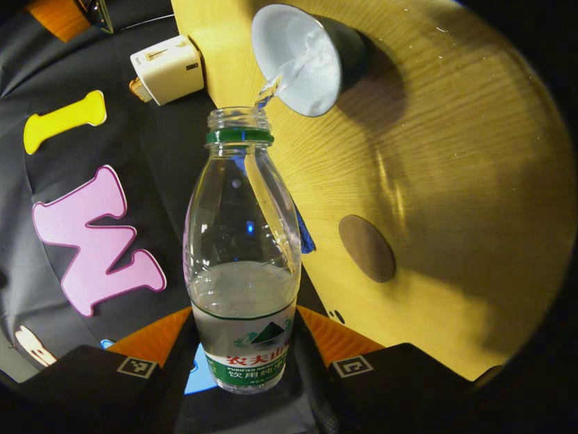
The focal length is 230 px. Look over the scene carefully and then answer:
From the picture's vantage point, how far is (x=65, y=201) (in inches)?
13.94

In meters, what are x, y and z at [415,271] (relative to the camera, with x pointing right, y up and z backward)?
(0.121, -0.057, -0.182)

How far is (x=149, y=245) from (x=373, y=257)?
1.495ft

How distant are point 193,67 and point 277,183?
51.4 cm

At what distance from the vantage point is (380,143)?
14.5 centimetres

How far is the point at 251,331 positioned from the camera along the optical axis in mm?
96

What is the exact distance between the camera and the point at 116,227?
40.8cm

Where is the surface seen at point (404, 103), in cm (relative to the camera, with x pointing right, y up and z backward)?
(7.0, 7.1, -10.1)

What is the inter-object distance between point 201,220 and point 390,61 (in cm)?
13.8

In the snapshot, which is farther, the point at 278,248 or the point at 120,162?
the point at 120,162

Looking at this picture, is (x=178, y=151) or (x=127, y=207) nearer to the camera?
(x=127, y=207)

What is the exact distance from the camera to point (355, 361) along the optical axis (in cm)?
7.3

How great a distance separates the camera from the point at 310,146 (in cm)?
24.3

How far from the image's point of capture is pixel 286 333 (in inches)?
4.44

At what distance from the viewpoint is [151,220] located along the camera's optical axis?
45.3 cm

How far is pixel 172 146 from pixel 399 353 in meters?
0.618

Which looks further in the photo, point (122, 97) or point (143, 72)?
point (122, 97)
